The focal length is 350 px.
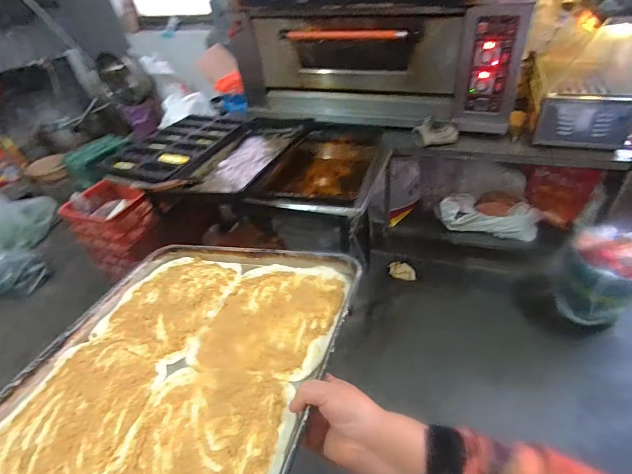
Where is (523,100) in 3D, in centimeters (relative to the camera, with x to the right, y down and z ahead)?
(115.3, -75.8, 187.4)

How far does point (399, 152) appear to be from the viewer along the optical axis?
1832 millimetres

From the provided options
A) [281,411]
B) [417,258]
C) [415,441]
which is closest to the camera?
[415,441]

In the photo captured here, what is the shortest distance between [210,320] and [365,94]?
5.079 feet

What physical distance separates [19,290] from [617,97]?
3.113 metres

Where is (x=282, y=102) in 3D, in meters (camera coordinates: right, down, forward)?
(-0.172, -0.720, 1.913)

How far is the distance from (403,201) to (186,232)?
1.279m

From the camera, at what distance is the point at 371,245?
190.0 cm

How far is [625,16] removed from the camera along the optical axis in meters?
1.193

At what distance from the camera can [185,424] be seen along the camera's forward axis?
0.407m

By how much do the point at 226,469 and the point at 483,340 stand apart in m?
1.914

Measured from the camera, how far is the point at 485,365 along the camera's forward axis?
6.165ft

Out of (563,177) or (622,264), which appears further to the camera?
(563,177)

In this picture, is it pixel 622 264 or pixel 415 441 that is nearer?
pixel 415 441

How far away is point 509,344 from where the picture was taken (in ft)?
6.056

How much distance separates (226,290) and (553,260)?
167.6 cm

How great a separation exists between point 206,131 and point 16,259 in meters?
1.401

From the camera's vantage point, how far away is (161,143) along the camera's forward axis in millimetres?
1798

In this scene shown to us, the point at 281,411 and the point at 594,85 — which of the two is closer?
the point at 281,411

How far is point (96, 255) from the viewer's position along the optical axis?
1957mm

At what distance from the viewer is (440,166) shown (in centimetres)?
199.3

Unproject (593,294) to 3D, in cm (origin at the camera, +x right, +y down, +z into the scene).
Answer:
(118.1, 24.6, 140.6)

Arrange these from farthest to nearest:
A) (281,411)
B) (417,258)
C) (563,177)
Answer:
1. (417,258)
2. (563,177)
3. (281,411)
